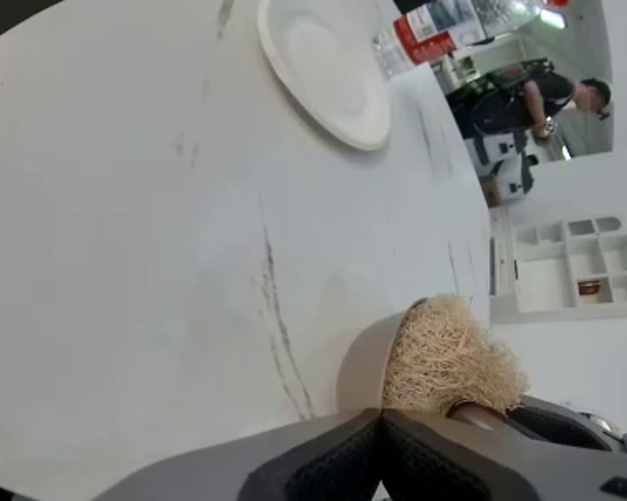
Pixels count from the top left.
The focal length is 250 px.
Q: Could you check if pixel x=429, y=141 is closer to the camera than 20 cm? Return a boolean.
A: false
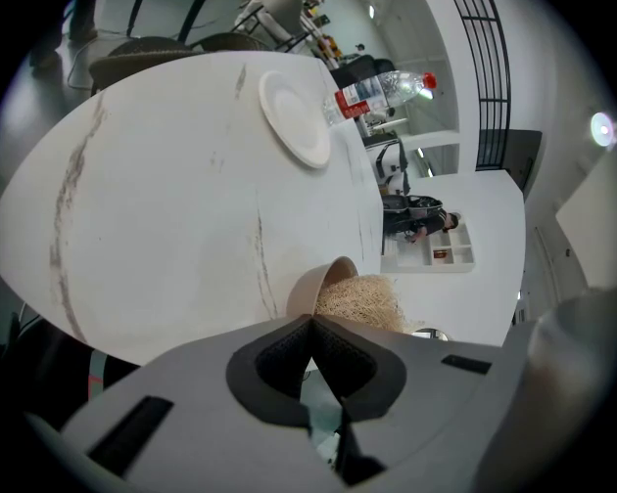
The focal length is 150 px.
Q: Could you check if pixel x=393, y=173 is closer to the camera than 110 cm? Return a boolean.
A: false
